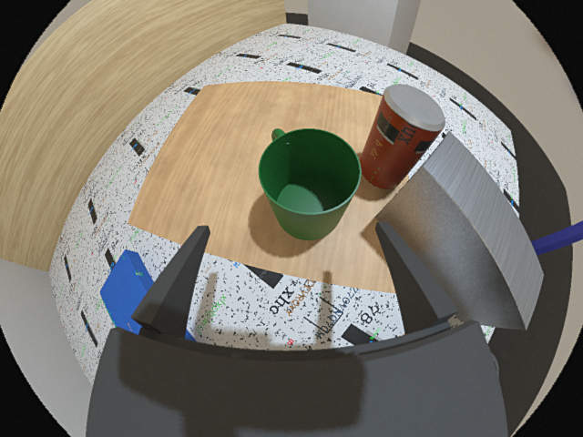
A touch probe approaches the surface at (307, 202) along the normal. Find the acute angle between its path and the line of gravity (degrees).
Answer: about 0°
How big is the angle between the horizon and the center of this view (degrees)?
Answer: about 71°
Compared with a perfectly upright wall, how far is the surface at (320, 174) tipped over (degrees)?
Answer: about 1°
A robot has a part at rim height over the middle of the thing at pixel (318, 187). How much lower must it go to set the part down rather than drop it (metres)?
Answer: about 0.088 m
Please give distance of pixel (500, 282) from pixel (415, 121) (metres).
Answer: about 0.155 m
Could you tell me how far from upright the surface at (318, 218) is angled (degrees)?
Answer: about 0°
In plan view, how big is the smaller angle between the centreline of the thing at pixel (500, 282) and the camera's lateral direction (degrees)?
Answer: about 50°
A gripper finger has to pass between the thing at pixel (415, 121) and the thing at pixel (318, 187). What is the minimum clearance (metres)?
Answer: about 0.043 m
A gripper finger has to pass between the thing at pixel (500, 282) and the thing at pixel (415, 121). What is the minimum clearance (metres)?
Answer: about 0.005 m
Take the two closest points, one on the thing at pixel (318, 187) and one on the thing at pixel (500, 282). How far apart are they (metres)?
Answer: about 0.042 m
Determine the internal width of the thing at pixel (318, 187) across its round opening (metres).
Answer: about 0.079 m
